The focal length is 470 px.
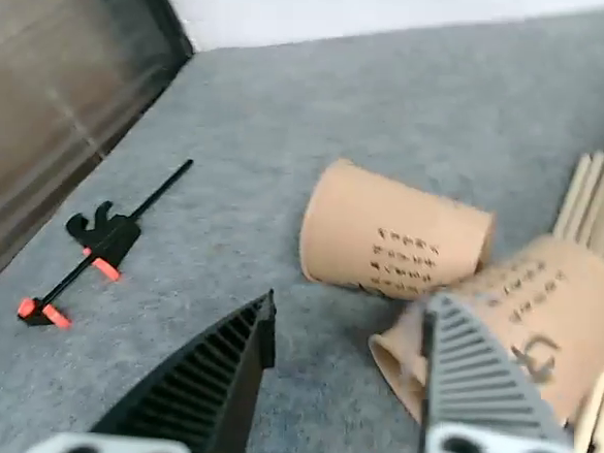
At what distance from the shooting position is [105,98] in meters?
0.562

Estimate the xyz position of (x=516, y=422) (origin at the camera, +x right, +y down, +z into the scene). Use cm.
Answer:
(3.6, 3.3, 7.9)

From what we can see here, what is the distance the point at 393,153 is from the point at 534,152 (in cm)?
9.2

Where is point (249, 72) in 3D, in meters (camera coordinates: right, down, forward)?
(-0.058, -0.168, 0.513)

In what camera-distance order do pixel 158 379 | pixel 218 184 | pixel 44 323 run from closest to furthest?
pixel 158 379, pixel 44 323, pixel 218 184

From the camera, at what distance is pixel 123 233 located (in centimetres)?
37.4

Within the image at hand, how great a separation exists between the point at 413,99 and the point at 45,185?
0.391 metres

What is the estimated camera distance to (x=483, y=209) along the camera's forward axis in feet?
0.934

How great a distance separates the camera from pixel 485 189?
11.60 inches

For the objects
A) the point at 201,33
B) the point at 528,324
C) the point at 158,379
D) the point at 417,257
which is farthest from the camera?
the point at 201,33

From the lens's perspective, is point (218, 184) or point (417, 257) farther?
point (218, 184)

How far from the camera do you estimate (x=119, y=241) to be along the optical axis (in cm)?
37.1

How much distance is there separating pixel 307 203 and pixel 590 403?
20.6 centimetres

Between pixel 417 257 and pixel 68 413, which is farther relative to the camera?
pixel 68 413

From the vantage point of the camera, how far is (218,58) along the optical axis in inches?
22.29

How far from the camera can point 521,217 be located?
27.3 cm

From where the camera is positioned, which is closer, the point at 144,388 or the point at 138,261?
the point at 144,388

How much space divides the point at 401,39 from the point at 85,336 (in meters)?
0.376

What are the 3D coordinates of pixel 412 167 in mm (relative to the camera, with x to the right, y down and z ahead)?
(77, -41, 330)

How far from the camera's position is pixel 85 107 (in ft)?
1.765

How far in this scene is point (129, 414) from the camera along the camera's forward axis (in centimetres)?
8.4

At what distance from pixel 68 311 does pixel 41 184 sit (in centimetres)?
21.4

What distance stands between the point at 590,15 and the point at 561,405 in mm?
336
